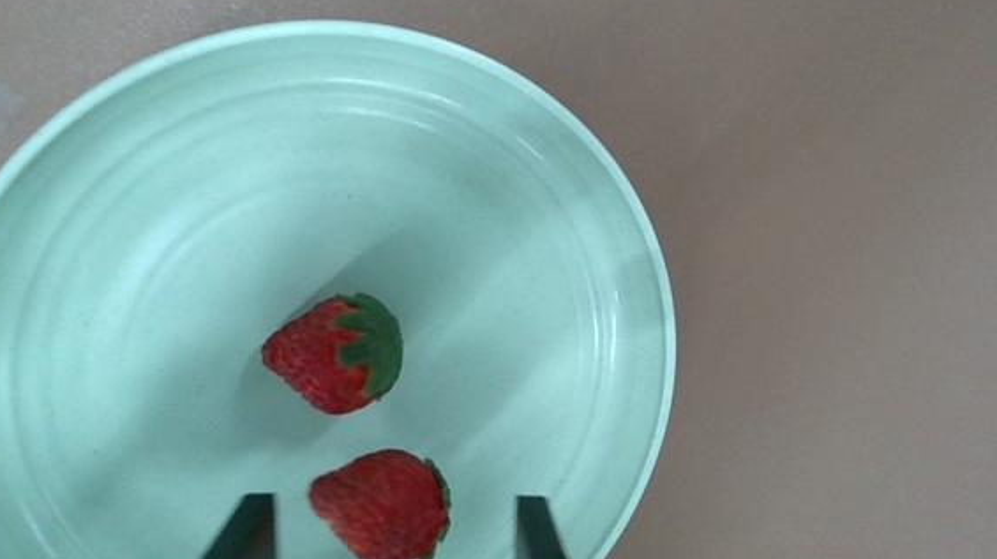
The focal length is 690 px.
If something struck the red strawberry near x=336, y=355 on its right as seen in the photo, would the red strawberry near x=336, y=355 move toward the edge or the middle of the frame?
The edge
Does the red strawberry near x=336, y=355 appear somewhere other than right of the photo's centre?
Yes
